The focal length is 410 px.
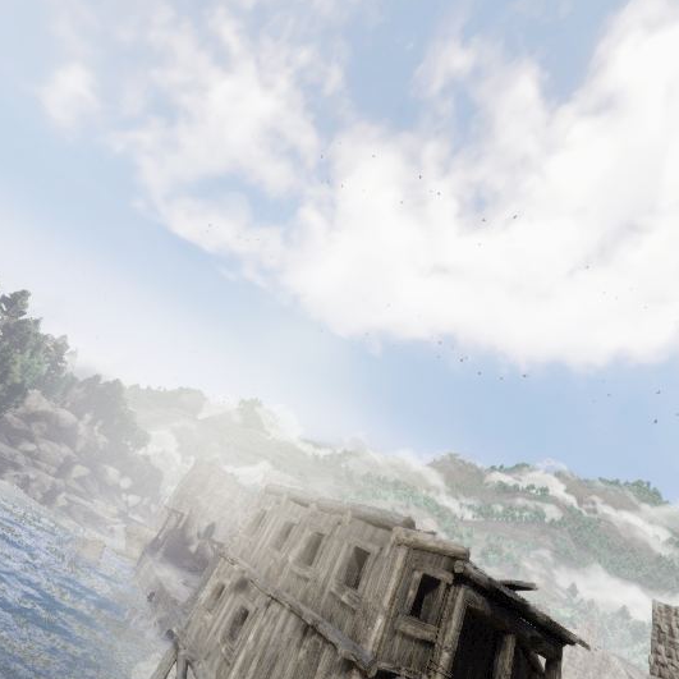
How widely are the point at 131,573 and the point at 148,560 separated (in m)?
2.33

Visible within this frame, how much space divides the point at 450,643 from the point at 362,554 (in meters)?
2.80

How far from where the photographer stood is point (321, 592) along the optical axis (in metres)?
11.2

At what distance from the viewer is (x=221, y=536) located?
7268 centimetres

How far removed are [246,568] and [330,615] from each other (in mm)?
5195

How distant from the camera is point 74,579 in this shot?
32.4 metres

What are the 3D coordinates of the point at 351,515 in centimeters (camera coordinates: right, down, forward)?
(34, 514, 1211)

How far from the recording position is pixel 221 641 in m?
13.1

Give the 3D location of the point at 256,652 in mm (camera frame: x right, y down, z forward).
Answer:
(-2274, 8586, 11574)

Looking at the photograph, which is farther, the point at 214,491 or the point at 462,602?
the point at 214,491

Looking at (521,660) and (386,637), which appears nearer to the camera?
(386,637)

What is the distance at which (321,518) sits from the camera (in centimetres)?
1335

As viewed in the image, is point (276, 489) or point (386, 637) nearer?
point (386, 637)

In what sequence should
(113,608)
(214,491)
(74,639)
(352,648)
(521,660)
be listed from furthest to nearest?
(214,491), (113,608), (74,639), (521,660), (352,648)

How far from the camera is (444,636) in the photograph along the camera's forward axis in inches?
402

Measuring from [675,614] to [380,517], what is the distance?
17414 mm

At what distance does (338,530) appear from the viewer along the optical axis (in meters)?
12.3

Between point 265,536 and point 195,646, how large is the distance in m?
3.86

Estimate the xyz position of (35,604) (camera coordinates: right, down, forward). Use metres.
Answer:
(-18.12, 15.79, 25.13)

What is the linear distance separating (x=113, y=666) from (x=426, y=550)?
2165 centimetres

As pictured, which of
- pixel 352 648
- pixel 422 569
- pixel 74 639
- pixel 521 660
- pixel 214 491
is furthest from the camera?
pixel 214 491

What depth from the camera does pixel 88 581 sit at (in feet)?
109

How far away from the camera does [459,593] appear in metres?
10.6
